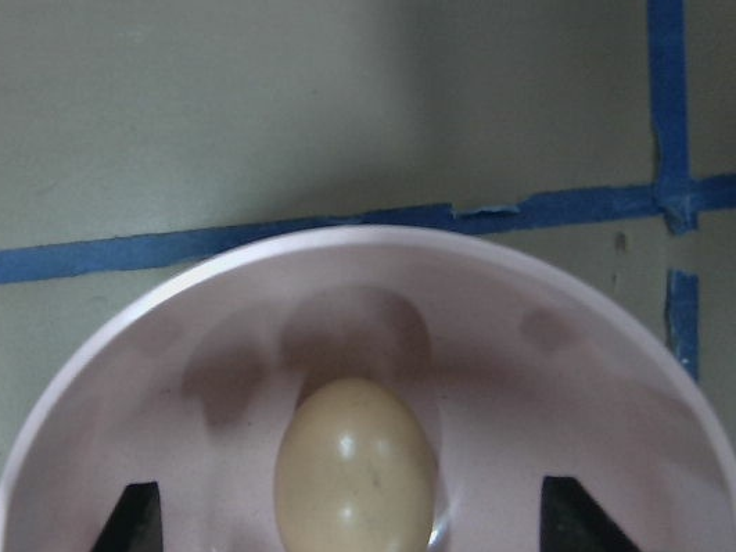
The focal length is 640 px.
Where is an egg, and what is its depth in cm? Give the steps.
Position in the image: (355, 473)
Edges: (275, 488), (434, 488)
Apparent size = 434 − 275 = 159 px
True size ≈ 4.1 cm
Depth = focal length × true size / apparent size = 640 × 4.1 / 159 = 16.5 cm
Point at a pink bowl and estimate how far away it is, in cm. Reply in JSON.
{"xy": [528, 376], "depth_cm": 16.3}
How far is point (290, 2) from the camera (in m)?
0.173
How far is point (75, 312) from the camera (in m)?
0.189
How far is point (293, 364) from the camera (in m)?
0.183
